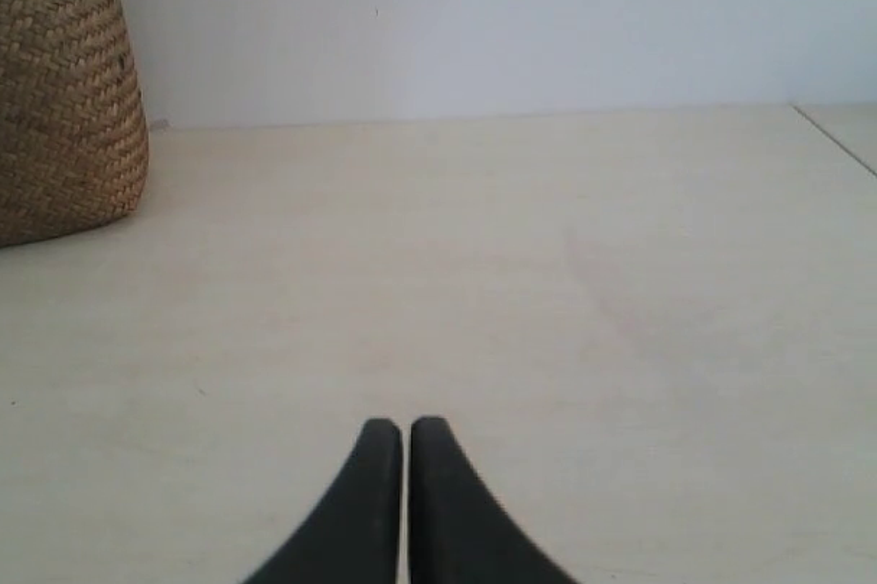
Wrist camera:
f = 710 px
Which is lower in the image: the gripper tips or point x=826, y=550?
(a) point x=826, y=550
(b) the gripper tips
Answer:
a
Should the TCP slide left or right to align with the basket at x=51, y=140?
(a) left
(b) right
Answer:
a
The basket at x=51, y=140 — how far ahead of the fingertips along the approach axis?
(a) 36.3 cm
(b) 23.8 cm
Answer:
a
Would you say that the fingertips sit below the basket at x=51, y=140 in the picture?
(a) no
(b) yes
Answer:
b
